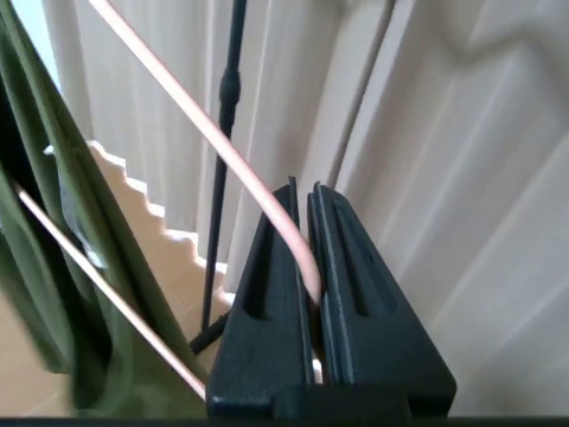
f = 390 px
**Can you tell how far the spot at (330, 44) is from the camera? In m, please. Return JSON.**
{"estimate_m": 0.620}

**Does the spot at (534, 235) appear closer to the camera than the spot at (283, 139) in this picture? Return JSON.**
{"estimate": true}

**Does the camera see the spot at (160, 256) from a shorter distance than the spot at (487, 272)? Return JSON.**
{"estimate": false}

